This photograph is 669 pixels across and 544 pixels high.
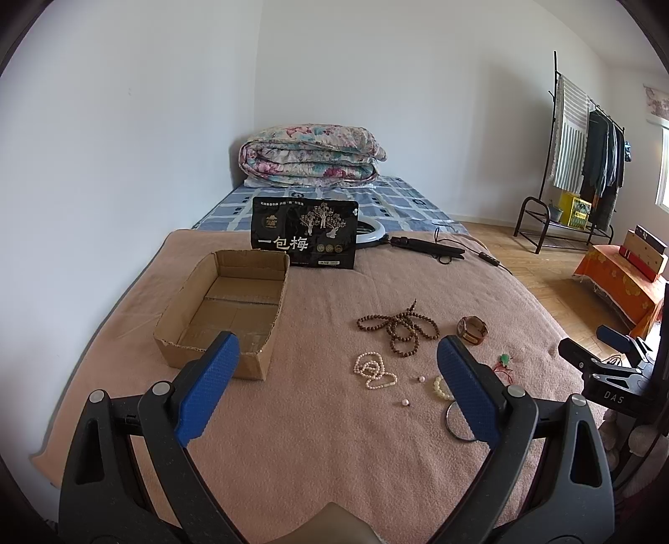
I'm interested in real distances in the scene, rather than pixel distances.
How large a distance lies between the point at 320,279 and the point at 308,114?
55.33 inches

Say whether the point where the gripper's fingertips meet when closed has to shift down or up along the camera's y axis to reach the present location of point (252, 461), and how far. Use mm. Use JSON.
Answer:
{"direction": "down", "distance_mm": 186}

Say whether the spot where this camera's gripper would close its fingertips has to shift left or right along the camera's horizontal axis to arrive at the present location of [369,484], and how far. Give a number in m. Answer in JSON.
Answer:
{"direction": "right", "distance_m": 0.037}

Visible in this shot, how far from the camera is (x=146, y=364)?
0.976 ft

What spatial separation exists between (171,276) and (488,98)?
2258mm

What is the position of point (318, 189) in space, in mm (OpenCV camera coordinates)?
(-82, -365, 1242)

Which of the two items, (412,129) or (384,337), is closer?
(384,337)

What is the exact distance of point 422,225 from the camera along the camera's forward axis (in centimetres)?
89.6

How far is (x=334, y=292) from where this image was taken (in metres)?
0.504

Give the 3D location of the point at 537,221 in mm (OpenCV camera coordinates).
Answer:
(1940, -406, 1889)

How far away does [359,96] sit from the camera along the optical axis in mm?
1459

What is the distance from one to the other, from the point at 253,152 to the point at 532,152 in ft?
7.457

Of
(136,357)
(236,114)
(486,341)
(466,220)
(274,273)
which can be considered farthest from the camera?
(466,220)

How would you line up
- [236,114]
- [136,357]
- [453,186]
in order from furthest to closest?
[453,186], [236,114], [136,357]

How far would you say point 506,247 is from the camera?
5.234ft

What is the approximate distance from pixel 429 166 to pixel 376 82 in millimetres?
731

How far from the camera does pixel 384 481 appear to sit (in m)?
0.202

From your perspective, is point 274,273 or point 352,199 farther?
point 352,199

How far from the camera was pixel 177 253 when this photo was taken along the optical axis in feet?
1.912

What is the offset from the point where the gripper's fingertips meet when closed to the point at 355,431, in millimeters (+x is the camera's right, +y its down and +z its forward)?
(24, 166, 131)

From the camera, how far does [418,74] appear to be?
137.7 cm

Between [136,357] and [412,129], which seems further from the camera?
[412,129]

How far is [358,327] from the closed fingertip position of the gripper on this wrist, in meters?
0.302

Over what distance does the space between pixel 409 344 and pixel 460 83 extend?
6.396 feet

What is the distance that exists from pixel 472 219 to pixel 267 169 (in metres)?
1.707

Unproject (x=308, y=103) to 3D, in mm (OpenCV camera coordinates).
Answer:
(-177, -1054, 1457)

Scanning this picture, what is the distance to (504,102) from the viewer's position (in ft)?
4.747
